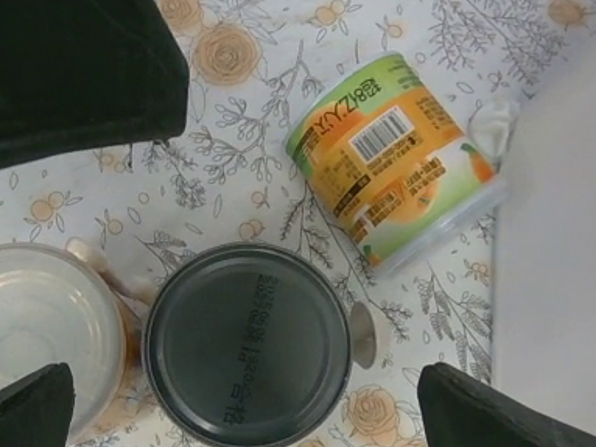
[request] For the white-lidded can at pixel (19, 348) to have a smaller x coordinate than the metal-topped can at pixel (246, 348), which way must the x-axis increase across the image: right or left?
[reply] right
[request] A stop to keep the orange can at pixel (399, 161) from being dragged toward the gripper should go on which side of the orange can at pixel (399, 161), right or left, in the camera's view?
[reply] left
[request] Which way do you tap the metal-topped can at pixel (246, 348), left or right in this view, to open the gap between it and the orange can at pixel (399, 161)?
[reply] left
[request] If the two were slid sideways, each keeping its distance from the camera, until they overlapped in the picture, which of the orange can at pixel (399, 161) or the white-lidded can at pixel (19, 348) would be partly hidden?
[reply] the orange can
